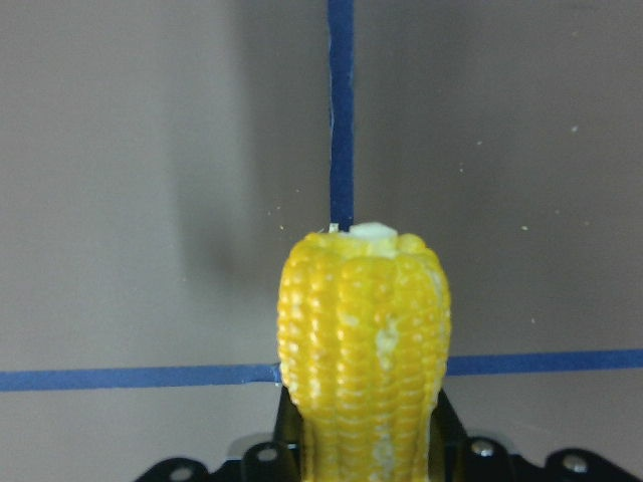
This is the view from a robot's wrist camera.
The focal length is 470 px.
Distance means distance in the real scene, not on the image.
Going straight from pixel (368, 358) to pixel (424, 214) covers 10.3 cm.
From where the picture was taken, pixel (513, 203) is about 20.3 cm away.
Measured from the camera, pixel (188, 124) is 19.1 cm away.
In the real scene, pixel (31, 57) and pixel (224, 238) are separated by 10.4 cm, point to point.
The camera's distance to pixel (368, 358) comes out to 11.5 cm.
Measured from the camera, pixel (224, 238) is 20.2 cm away.
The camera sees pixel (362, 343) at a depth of 11.4 cm.
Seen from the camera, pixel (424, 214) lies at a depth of 20.3 cm.
